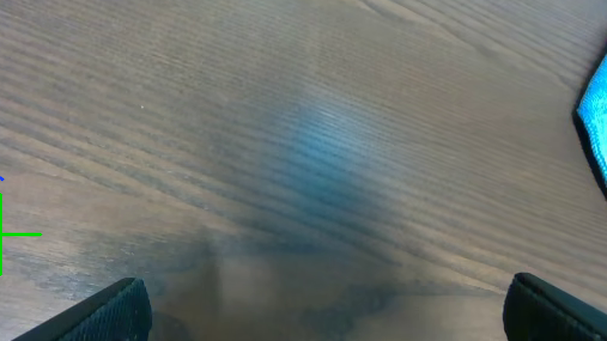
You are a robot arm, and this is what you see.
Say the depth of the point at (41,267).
15.9 cm.
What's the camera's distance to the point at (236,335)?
16.7 cm.
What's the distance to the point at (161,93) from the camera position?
20.4 cm.
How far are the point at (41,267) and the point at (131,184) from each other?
4.7 cm.
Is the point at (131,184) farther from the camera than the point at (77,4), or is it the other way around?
The point at (77,4).
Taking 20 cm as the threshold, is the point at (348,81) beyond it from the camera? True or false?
True.
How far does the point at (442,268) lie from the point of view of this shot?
20.5 cm.
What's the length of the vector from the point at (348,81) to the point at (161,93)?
11.1 cm.
